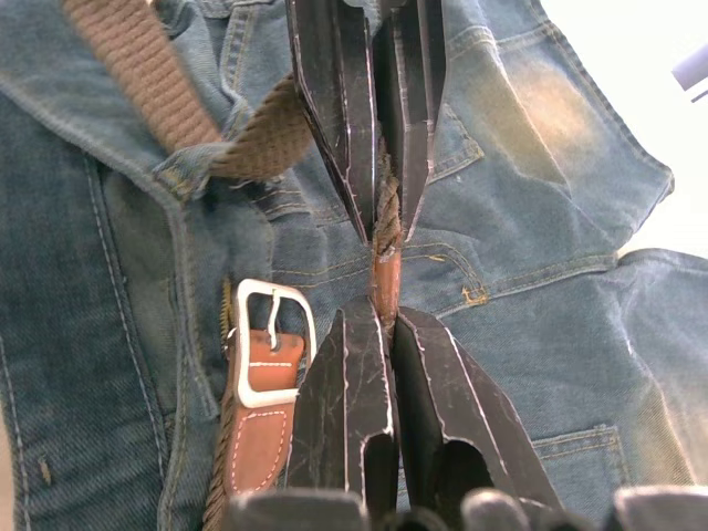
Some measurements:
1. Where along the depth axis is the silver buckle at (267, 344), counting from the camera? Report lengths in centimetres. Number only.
16.4
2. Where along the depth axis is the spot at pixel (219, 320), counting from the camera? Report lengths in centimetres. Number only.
17.1
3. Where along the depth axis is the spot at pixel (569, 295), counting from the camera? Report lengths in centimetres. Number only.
26.7
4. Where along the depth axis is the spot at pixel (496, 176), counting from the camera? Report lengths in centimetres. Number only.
29.1
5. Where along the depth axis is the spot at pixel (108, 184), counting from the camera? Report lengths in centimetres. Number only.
17.5
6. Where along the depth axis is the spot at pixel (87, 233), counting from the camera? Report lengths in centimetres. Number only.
16.6
